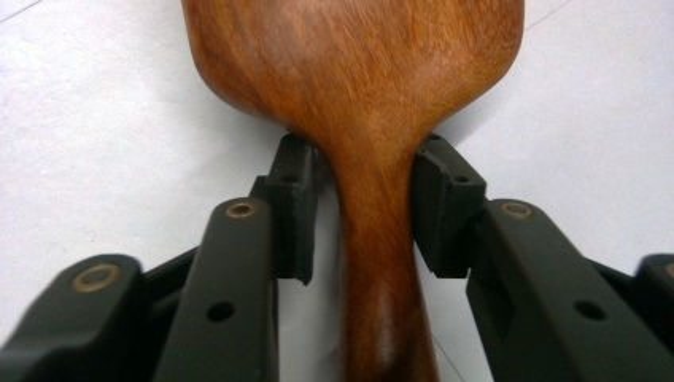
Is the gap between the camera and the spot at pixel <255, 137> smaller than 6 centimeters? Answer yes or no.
No
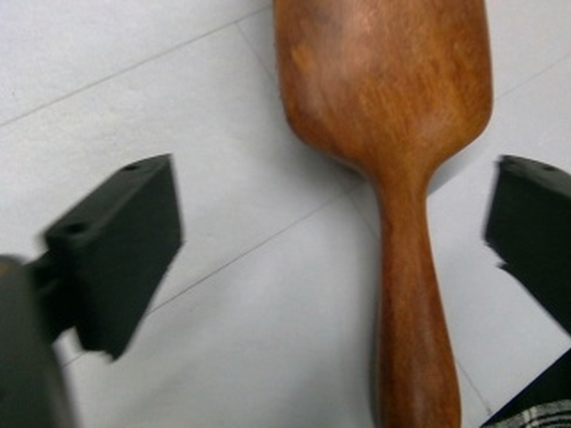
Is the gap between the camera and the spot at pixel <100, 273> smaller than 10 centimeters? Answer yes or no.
Yes
